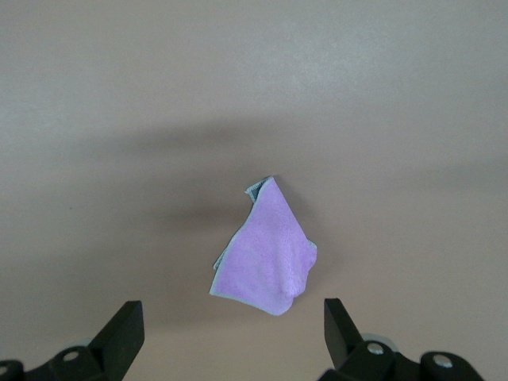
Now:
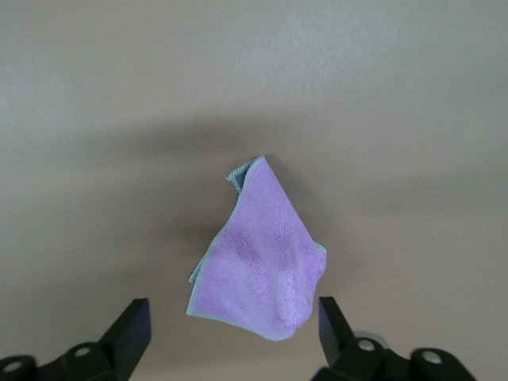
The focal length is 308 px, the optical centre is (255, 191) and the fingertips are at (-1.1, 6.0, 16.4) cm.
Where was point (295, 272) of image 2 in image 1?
[294, 259]
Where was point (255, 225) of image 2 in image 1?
[265, 226]
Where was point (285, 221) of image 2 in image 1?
[287, 223]
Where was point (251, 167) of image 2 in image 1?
[263, 185]
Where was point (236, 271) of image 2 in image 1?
[249, 260]
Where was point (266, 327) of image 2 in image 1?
[271, 302]
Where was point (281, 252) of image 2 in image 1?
[284, 246]
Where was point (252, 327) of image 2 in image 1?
[260, 304]
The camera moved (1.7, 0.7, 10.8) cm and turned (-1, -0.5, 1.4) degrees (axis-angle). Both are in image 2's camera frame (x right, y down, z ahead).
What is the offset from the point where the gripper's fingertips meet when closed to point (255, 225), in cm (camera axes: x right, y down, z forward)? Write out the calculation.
Match in image 1: (265, 226)
Lens distortion: small
Corrected for the turn = (265, 226) rotated by (1, 0.5, -1.4) degrees = (268, 220)
Parallax in x = 268 − 255 = 13 px
Pixels from centre = 268 − 255 = 13 px
Depth = (focal length × move right − pixels from centre × move ahead) ÷ parallax = (308 × 1.7 − 13 × 10.8) ÷ 13 = (523.6 − 140.4) ÷ 13 = 383.2 ÷ 13 = 29.5 cm
Right of the camera = (x − centre x) × depth ÷ focal length = (255 − 255) × 29.5 ÷ 308 = 0.0 cm
Down from the camera = (y − centre y) × depth ÷ focal length = (225 − 191) × 29.5 ÷ 308 = 3.3 cm
From the fingertips = (right, down, depth) − fingertips = (0.0, 3.3, 29.5) − (-1.1, 6.0, 16.4) = (1.1, -2.7, 13.1) cm
Would closing now pinch that exact spot? no
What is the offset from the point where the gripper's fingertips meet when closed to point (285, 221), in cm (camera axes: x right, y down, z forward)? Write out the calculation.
Match in image 1: (287, 223)
Lens distortion: small
Corrected for the turn = (287, 223) rotated by (1, 0.5, -1.4) degrees = (290, 217)
Parallax in x = 290 − 285 = 5 px, too small to triangulate
Depth ≈ 28.6 cm
Right of the camera = (x − centre x) × depth ÷ focal length = (285 − 255) × 28.6 ÷ 308 = 2.8 cm
Down from the camera = (y − centre y) × depth ÷ focal length = (221 − 191) × 28.6 ÷ 308 = 2.8 cm
From the fingertips = (right, down, depth) − fingertips = (2.8, 2.8, 28.6) − (-1.1, 6.0, 16.4) = (3.9, -3.2, 12.2) cm
Would closing now pinch that exact spot? no
